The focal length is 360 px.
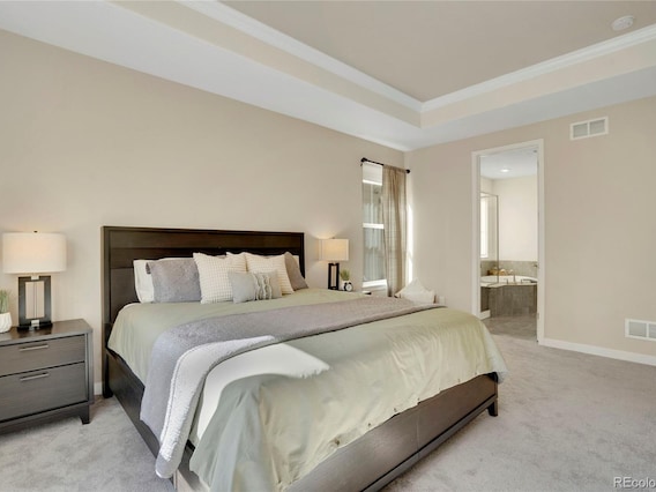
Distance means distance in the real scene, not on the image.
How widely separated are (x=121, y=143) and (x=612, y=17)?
4.08m

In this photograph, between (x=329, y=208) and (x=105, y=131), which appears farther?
(x=329, y=208)

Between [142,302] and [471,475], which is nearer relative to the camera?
[471,475]

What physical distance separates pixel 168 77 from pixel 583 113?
4.38m

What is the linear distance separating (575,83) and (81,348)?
468 centimetres

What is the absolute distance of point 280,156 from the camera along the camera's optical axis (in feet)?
13.6

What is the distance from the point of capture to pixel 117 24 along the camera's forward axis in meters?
2.42

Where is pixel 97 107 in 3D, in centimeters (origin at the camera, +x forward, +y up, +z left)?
(289, 111, 186)

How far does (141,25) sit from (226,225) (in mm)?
1796

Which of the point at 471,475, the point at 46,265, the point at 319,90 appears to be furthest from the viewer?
the point at 319,90

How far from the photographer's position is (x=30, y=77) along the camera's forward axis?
8.53 feet

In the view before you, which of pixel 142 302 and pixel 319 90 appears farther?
pixel 319 90

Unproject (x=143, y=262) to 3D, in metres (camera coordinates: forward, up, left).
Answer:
(2.92, -0.14, 1.50)

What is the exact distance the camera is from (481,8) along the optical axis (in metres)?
2.78

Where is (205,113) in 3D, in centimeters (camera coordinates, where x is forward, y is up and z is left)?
(350, 128, 120)

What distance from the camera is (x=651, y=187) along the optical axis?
3.73 meters

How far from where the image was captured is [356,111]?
4.04m

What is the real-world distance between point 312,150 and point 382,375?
11.0 feet

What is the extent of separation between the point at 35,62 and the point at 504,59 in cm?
398

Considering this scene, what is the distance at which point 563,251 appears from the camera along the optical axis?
14.1ft

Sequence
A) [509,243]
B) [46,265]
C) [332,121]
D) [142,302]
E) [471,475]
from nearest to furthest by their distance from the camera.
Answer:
[471,475]
[46,265]
[142,302]
[332,121]
[509,243]

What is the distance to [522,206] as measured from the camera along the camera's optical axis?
25.0ft

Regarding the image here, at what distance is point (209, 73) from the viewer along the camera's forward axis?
312cm
